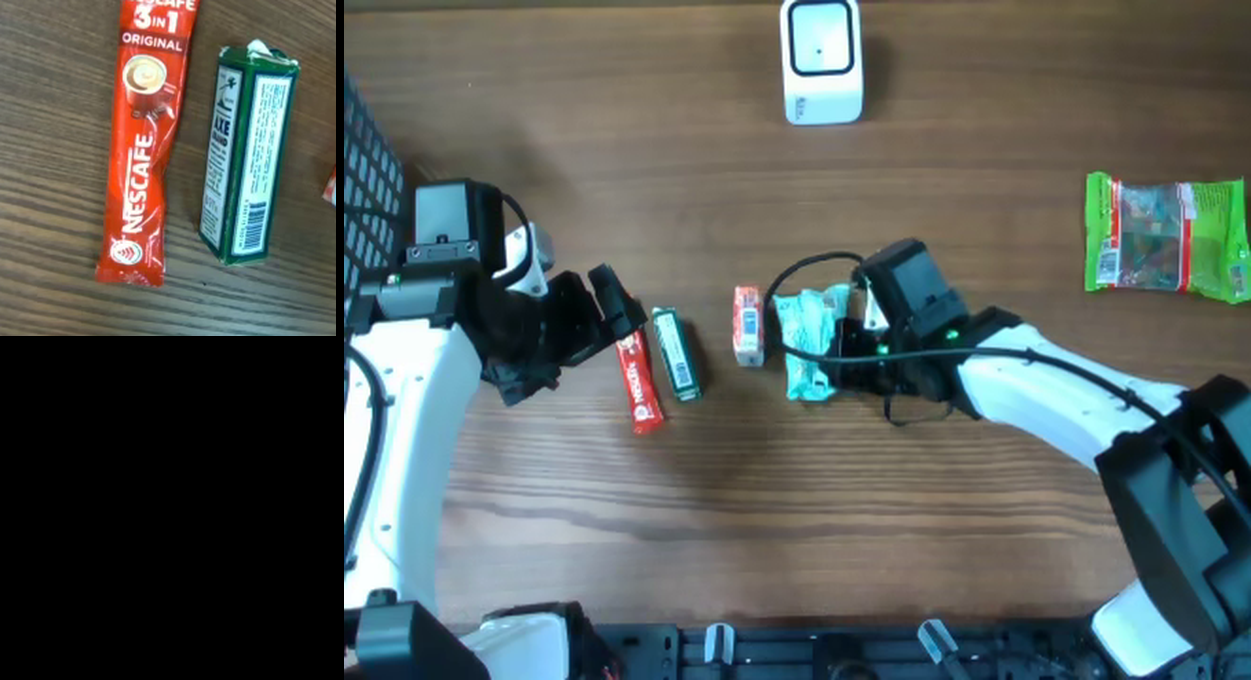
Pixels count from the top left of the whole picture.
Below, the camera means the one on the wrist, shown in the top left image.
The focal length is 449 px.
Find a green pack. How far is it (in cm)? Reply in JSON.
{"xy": [244, 149], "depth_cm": 19.1}
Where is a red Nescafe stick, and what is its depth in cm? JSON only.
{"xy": [148, 102], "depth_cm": 19.2}
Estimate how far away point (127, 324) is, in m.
0.240
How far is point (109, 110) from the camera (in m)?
0.199
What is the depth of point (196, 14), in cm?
19.9
